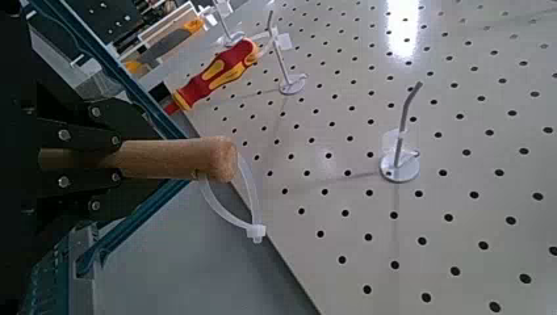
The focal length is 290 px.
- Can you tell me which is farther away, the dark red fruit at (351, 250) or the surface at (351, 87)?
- Not found
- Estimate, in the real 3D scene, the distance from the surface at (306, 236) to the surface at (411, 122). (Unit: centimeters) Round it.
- 15 centimeters
